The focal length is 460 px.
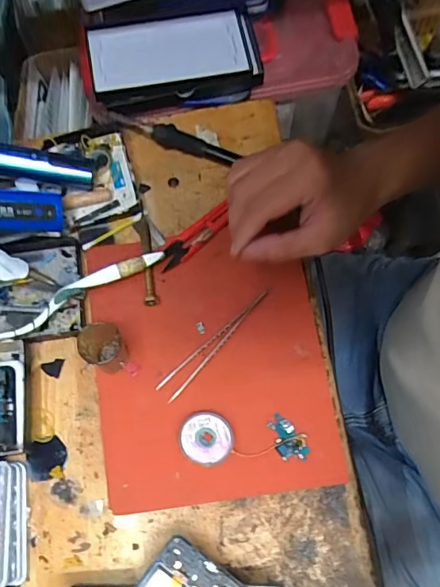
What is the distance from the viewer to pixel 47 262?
1.495ft

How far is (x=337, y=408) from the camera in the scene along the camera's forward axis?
390mm

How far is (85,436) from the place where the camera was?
38.5 cm

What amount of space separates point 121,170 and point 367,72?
39.2 cm

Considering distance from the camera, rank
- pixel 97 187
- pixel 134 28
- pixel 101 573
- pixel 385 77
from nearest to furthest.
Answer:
1. pixel 101 573
2. pixel 97 187
3. pixel 134 28
4. pixel 385 77

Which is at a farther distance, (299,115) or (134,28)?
(299,115)

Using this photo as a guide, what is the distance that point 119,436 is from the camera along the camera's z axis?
379mm

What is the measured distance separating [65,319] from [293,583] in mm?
309

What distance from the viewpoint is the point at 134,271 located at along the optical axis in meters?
0.429

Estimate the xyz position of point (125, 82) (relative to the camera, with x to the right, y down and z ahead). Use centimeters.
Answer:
(-10.1, -20.8, 52.5)

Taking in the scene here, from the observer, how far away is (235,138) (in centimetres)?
50.5

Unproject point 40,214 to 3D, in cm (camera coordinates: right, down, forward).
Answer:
(-16.6, -6.6, 43.2)

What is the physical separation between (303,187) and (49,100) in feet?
1.380

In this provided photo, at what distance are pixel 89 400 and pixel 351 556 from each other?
26.0 centimetres

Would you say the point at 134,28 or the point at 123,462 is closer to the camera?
the point at 123,462

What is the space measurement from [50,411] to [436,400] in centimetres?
33.4

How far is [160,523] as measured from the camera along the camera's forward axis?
352mm

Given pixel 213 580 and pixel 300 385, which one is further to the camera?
pixel 300 385

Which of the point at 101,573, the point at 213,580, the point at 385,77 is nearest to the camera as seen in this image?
the point at 213,580

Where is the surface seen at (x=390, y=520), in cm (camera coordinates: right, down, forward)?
(17.7, 24.0, 44.5)

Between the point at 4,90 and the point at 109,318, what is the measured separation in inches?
16.30

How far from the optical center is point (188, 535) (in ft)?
1.142

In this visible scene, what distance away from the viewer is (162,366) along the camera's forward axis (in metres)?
0.406
